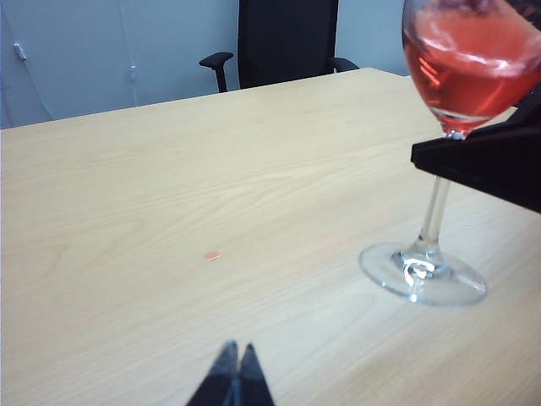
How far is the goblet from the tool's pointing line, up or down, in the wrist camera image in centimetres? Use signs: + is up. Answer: 4.7
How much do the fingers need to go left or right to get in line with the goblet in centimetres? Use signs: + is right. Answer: 9.1
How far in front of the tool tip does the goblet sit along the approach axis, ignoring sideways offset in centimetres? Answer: 11.1
